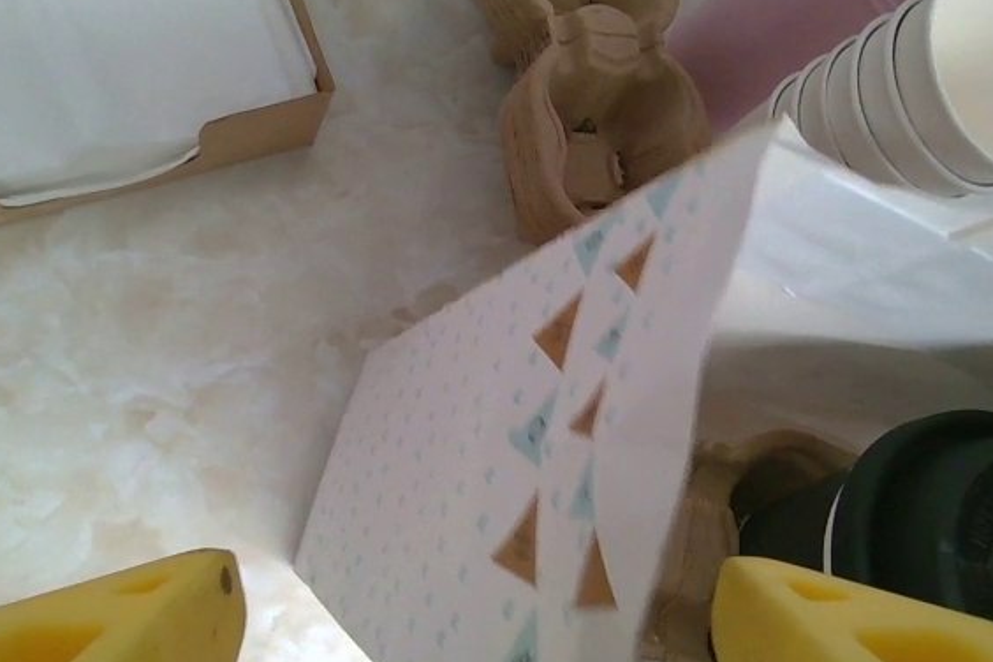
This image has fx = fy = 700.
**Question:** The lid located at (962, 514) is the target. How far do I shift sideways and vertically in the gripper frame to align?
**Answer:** right 10.2 cm, down 2.6 cm

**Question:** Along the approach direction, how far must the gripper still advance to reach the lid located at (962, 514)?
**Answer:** 4.5 cm

